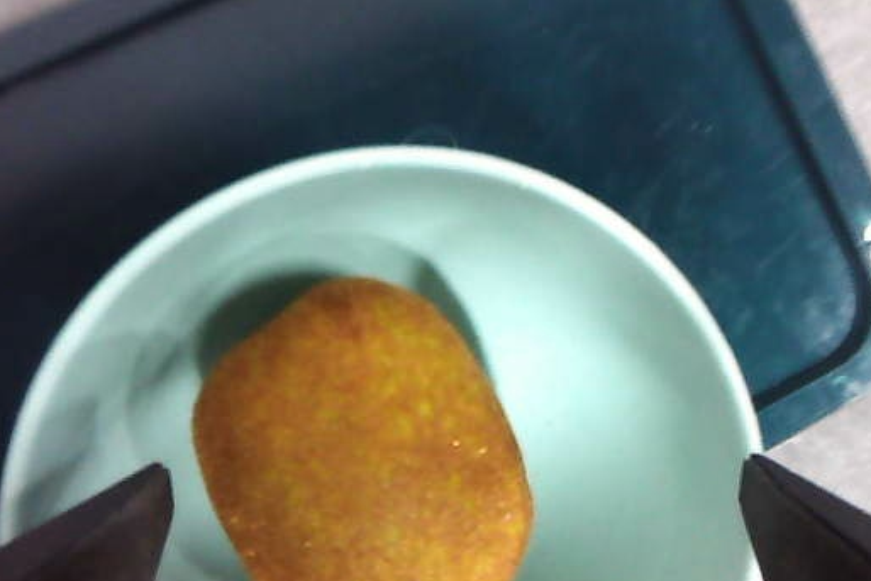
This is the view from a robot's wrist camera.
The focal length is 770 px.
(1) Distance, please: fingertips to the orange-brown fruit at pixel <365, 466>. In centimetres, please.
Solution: 2.2 centimetres
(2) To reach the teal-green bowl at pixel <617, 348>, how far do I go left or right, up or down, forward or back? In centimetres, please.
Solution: Right: 3.2 centimetres; up: 0.4 centimetres; forward: 4.2 centimetres
